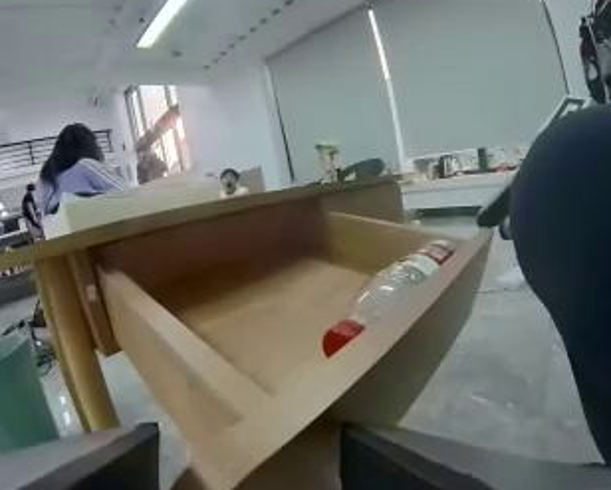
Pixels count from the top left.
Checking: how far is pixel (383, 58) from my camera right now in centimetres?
329
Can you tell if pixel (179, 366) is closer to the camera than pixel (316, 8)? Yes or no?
Yes.
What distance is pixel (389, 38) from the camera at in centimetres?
317
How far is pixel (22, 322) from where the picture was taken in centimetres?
100
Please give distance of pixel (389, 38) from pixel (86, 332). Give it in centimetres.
400
